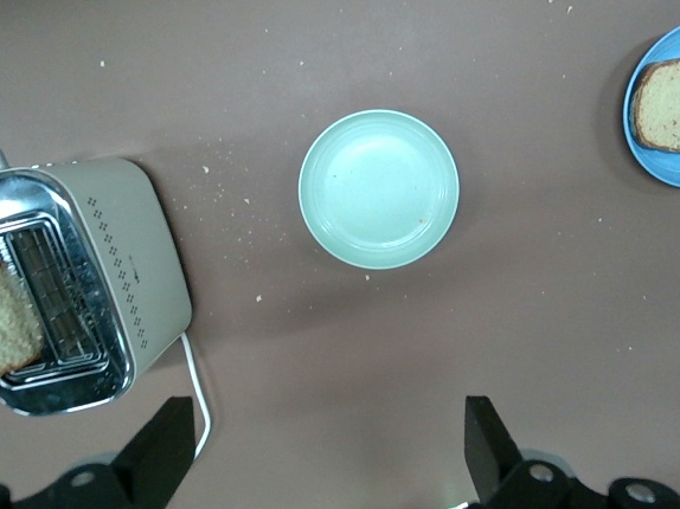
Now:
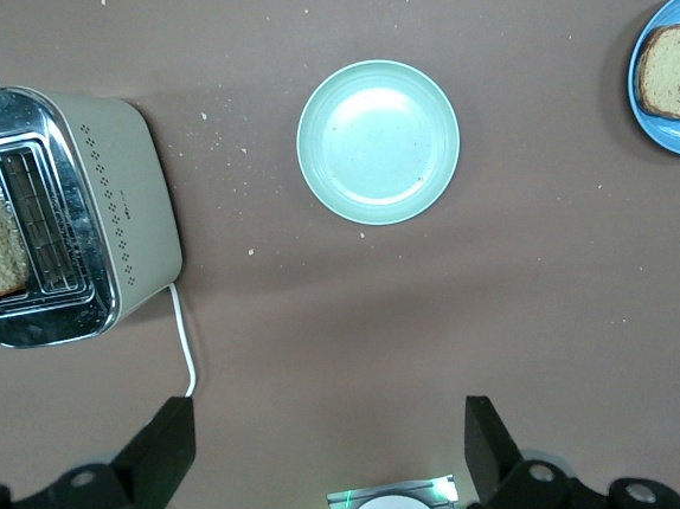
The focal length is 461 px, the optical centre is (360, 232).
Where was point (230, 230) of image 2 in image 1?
[237, 278]
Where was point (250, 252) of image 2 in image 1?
[258, 298]
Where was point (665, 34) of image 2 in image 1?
[657, 72]
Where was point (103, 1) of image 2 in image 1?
[102, 63]
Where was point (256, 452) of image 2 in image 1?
[273, 490]
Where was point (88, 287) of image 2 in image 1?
[103, 355]
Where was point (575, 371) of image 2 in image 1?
[583, 399]
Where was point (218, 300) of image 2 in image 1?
[229, 345]
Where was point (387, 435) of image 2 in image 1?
[401, 468]
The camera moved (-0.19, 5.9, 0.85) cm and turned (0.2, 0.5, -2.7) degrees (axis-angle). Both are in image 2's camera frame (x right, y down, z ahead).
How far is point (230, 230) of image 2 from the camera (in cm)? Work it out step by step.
Same point in image 1: (237, 278)
Lens distortion: small
Without the rotation = (237, 278) rotated by (-0.2, -0.5, 2.7) degrees = (231, 274)
Parallax in y = 274 - 230 = 44 px
Pixels from centre = 274 - 232 = 42 px
Depth = (focal length × move down - pixels from centre × move ahead) / parallax = (461 × 5.9 - 42 × 0.85) / 44 = (2719.9 - 35.7) / 44 = 2684.2 / 44 = 61.0 cm
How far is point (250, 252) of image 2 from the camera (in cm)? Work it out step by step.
Same point in image 1: (258, 298)
Lens distortion: small
Without the rotation = (258, 298) rotated by (-0.2, -0.5, 2.7) degrees = (251, 295)
Parallax in y = 295 - 252 = 43 px
Pixels from centre = 295 - 232 = 63 px
Depth = (focal length × move down - pixels from centre × move ahead) / parallax = (461 × 5.9 - 63 × 0.85) / 43 = (2719.9 - 53.55) / 43 = 2666.35 / 43 = 62.0 cm
